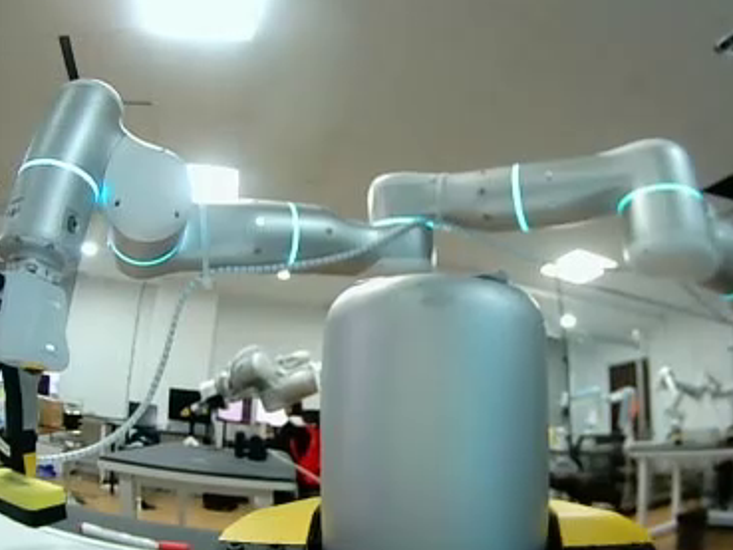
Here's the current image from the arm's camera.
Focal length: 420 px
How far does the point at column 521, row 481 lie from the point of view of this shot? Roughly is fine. 3 inches
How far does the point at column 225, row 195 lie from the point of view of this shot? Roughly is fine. 128 inches
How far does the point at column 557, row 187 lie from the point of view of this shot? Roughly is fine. 21 inches
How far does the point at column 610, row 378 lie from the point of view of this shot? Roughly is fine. 177 inches
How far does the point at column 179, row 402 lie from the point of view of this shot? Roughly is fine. 159 inches
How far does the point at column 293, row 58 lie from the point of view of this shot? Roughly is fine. 80 inches
